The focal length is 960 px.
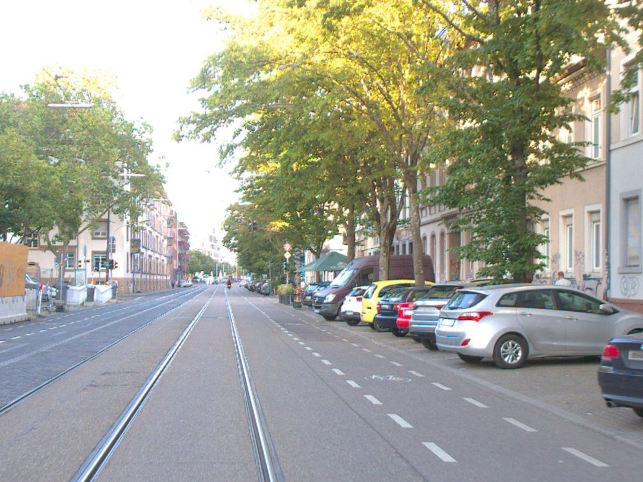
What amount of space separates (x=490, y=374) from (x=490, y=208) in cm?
504

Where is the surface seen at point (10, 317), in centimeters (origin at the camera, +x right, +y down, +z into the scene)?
(-1204, 281, 3634)

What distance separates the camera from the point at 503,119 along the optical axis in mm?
20292

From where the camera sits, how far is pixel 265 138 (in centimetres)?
4618

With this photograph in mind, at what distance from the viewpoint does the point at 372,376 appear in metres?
16.3

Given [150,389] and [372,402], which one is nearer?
[372,402]

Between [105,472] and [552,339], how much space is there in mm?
12277

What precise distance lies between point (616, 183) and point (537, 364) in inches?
412

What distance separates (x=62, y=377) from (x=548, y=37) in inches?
354

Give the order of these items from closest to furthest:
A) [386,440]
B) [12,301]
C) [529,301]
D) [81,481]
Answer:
[81,481] < [386,440] < [529,301] < [12,301]

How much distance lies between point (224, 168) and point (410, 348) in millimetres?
19943

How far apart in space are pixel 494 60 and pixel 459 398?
9192 mm

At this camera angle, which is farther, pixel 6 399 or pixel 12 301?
pixel 12 301

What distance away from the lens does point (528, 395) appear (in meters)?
14.0

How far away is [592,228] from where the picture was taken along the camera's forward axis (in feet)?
95.3

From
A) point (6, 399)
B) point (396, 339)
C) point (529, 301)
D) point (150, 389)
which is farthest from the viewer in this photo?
point (396, 339)

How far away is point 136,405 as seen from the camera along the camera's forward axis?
11.8 metres

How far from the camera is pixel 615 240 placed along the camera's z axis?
27.3m

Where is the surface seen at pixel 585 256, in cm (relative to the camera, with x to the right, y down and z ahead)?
(793, 44, 2958)

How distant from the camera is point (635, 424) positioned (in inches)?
437

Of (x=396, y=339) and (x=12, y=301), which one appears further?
(x=12, y=301)

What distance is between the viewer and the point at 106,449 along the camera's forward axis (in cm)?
858

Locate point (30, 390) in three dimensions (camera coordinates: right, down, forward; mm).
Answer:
(-4162, 2045, 13408)
